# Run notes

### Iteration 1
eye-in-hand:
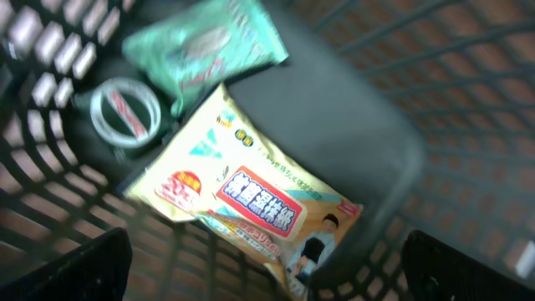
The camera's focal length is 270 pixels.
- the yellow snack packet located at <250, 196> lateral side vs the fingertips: left

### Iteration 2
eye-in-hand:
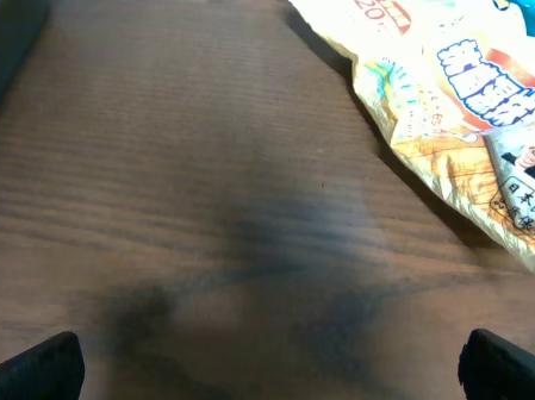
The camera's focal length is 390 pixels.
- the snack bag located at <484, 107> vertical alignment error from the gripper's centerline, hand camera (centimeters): 3.5 up

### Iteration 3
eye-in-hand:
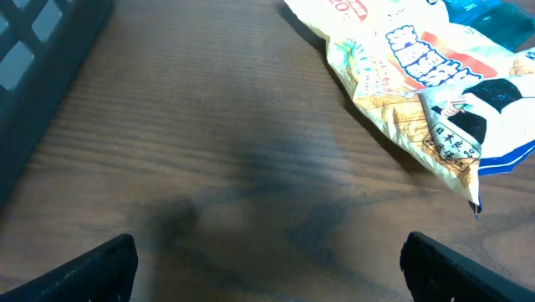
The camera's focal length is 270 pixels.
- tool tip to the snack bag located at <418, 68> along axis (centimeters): 12.9
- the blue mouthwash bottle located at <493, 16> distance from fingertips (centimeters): 27.4
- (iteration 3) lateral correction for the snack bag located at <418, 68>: right
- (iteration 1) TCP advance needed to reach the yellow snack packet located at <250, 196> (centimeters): 14.7
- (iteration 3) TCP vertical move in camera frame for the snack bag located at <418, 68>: up
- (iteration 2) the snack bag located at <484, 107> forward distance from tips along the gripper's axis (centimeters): 12.9
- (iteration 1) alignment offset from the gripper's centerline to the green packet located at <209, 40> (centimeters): 5.3 left; 5.5 up
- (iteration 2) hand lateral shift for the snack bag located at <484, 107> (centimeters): 10.8 right
